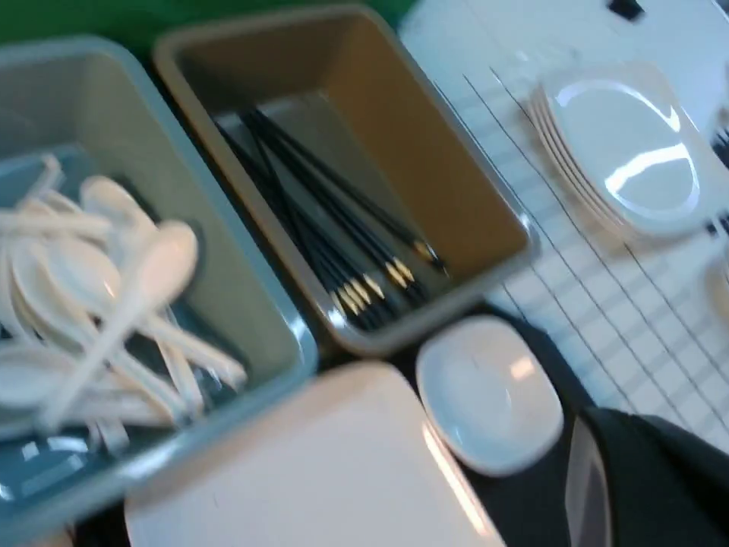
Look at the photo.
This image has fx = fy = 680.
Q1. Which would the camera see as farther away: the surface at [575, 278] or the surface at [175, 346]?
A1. surface at [575, 278]

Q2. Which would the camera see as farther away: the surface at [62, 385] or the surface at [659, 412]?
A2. surface at [659, 412]

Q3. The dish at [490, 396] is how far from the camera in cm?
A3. 59.4

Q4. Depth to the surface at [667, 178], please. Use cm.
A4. 77.8

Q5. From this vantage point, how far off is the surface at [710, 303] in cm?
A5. 76.3

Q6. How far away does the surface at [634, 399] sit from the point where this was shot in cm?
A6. 65.4

